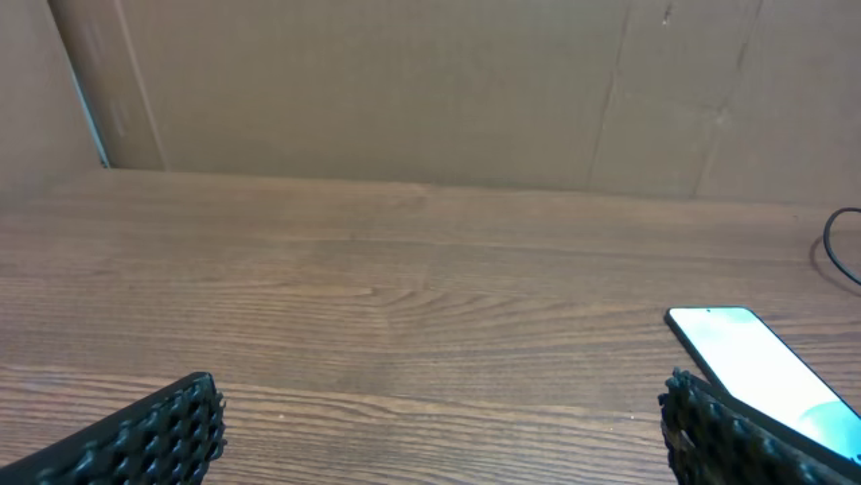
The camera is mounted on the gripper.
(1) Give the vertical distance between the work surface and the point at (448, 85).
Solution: It's 133 mm up.
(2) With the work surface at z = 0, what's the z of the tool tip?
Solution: The tips are 168 mm up.
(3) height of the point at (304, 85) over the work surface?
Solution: Its height is 126 mm.
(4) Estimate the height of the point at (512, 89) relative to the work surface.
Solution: Its height is 132 mm.
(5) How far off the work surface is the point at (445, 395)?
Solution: It's 0 mm up.
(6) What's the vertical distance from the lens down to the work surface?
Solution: It's 246 mm up.
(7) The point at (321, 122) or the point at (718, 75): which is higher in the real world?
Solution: It's the point at (718, 75).
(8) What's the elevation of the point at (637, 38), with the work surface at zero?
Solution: Its height is 197 mm.
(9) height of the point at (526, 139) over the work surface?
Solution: Its height is 68 mm.
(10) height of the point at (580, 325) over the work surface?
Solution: Its height is 0 mm.
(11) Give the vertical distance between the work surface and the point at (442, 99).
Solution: Its height is 116 mm.
